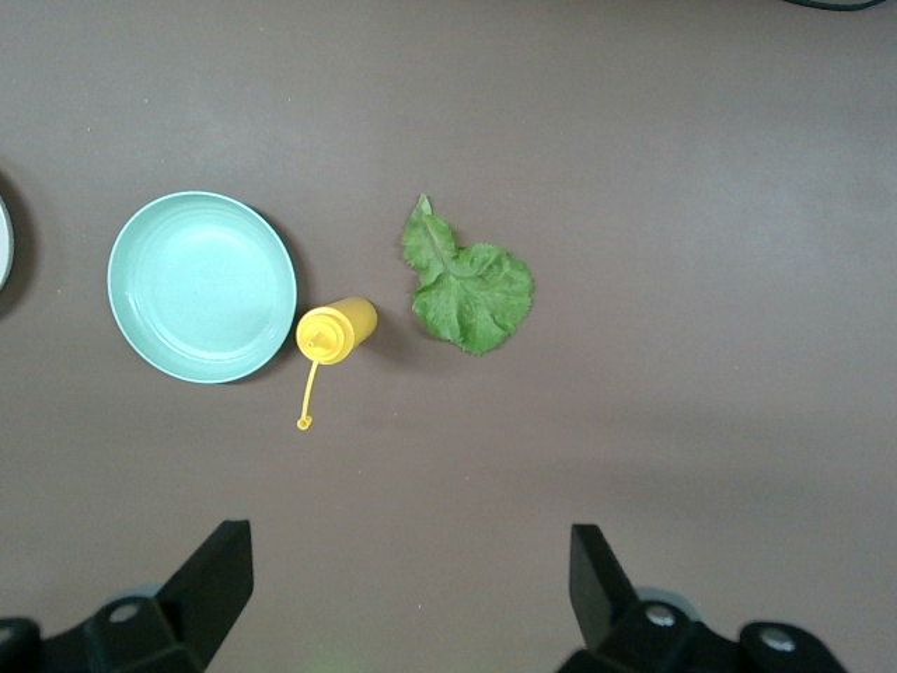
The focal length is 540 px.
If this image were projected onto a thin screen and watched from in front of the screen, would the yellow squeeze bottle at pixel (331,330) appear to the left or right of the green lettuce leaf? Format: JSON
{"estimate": "left"}
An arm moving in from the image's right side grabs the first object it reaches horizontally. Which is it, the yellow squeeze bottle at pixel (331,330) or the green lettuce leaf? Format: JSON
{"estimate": "the green lettuce leaf"}
